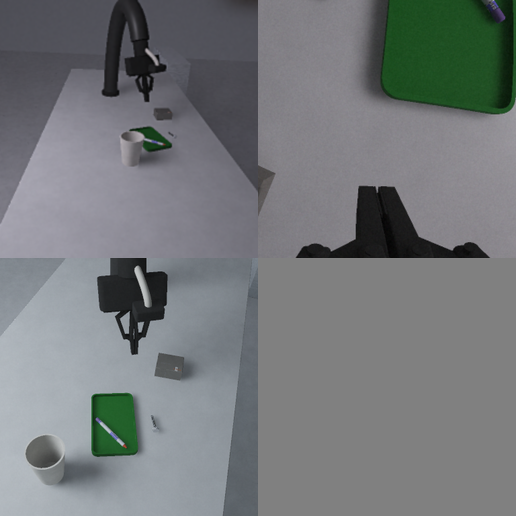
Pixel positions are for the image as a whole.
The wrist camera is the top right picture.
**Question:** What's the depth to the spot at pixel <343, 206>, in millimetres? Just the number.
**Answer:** 213

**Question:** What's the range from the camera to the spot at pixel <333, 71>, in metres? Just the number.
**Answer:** 0.214

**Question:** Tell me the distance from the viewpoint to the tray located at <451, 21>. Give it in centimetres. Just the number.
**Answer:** 22.4

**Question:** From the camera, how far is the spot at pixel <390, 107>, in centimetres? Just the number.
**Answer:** 21.9

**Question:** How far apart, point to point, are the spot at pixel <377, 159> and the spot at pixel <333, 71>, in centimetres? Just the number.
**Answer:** 6.7

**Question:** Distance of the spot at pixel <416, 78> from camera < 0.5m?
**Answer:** Yes

